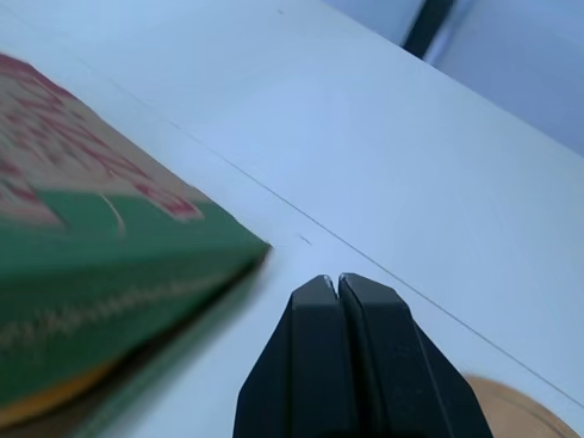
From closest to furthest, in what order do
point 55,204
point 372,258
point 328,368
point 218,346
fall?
point 328,368 → point 55,204 → point 218,346 → point 372,258

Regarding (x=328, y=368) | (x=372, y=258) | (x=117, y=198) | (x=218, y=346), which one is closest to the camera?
(x=328, y=368)

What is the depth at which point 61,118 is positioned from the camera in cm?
27.3

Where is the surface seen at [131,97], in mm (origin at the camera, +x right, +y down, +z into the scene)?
(-136, -103, 409)

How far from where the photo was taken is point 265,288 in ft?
1.012

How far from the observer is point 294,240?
35.2 centimetres

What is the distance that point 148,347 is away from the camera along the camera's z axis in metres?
0.252

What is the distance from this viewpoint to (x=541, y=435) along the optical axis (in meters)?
0.289

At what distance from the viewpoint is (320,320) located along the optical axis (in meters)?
0.072

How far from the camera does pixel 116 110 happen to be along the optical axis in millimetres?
392

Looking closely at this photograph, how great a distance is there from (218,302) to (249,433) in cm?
23.0

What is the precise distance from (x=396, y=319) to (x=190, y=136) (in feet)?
1.144

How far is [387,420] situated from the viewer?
0.059 meters

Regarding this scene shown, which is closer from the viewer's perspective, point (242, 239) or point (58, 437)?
point (58, 437)

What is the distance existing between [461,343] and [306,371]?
301 millimetres

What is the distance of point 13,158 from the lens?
191 millimetres

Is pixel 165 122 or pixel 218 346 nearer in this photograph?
pixel 218 346

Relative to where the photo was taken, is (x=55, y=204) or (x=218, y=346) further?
(x=218, y=346)

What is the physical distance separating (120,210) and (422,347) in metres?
0.167

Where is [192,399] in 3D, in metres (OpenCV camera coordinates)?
(-0.053, 0.096, 0.246)

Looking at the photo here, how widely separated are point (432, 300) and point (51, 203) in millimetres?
271

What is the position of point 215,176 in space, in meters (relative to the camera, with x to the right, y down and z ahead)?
(-0.060, -0.033, 0.373)

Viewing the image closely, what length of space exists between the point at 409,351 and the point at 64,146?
0.722 feet
